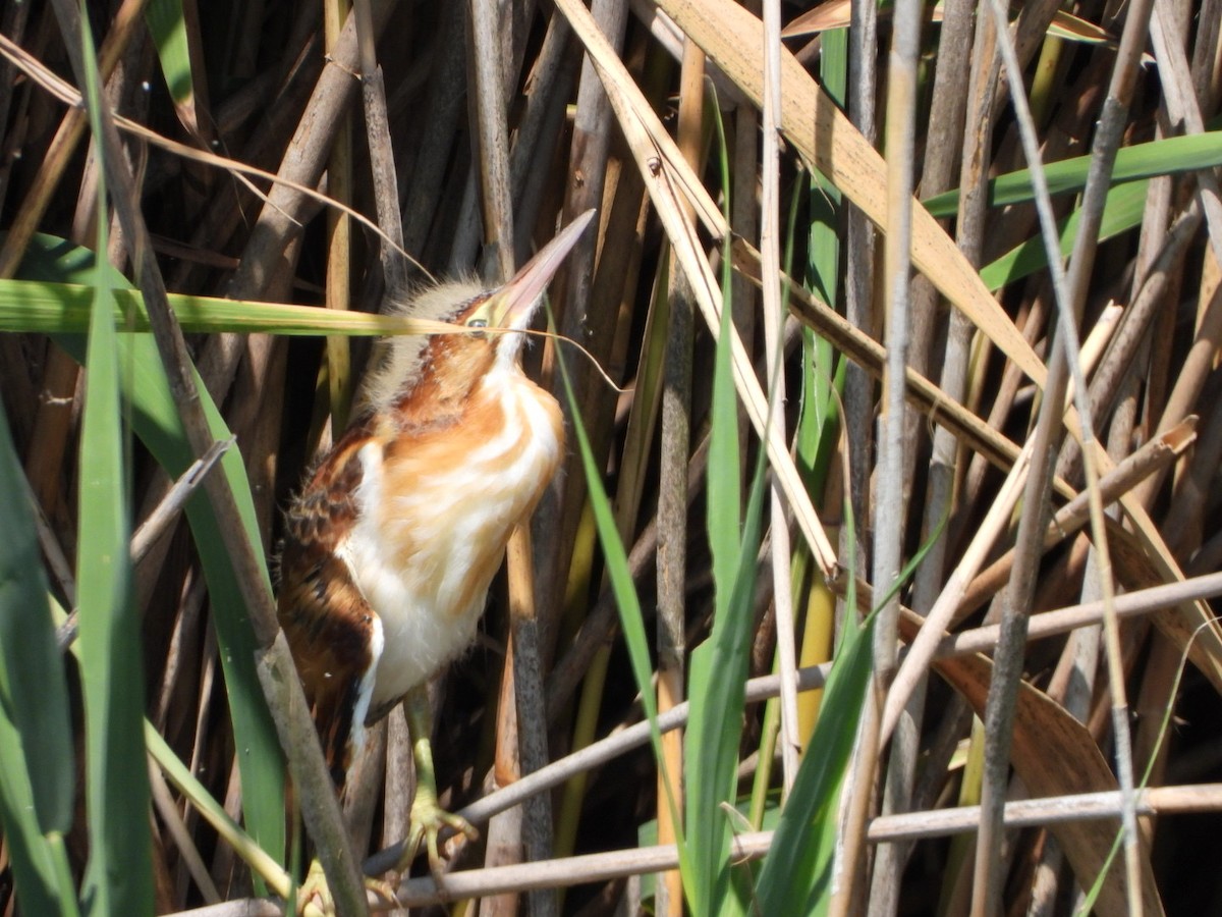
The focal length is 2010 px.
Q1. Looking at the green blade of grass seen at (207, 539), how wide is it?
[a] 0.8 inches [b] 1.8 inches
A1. a

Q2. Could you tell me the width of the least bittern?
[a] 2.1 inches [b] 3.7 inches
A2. b

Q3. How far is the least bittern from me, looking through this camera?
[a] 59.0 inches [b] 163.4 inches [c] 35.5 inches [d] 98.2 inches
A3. c

